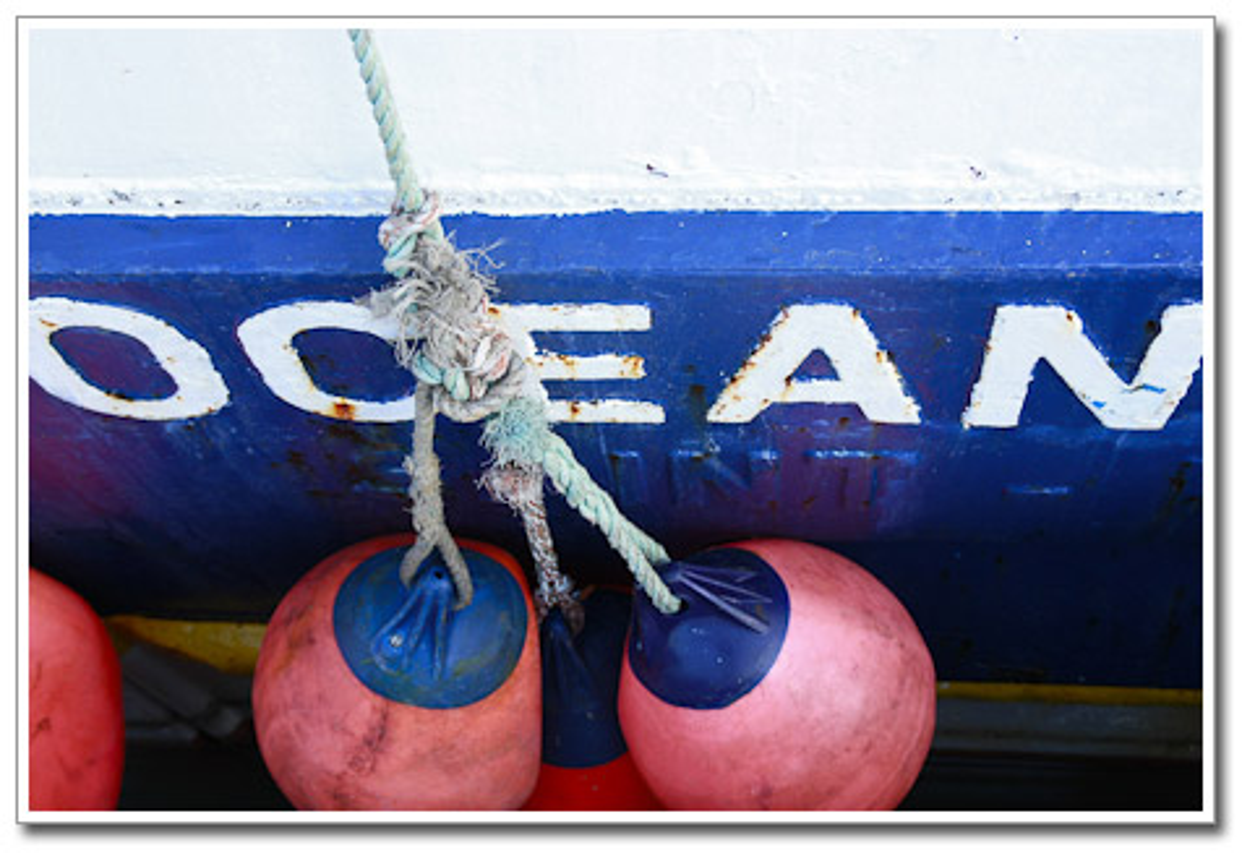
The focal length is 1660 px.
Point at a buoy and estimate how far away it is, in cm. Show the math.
Location: (778, 684)
Opposite edges: (624, 666), (935, 703)
Apparent span = √((935 - 624)² + (703 - 666)²) = 313 px
True span ≈ 45.9 cm
Distance = focal length × true span / apparent span = 1660 × 45.9 / 313 = 243.4 cm
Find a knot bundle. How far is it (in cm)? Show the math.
Location: (476, 389)
Opposite edges: (350, 35), (580, 624)
Apparent span = √((580 - 350)² + (624 - 35)²) = 632 px
True span ≈ 82.8 cm
Distance = focal length × true span / apparent span = 1660 × 82.8 / 632 = 217.5 cm
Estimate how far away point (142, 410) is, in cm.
256.9
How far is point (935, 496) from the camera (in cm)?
269.8
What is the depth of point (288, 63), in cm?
214.8
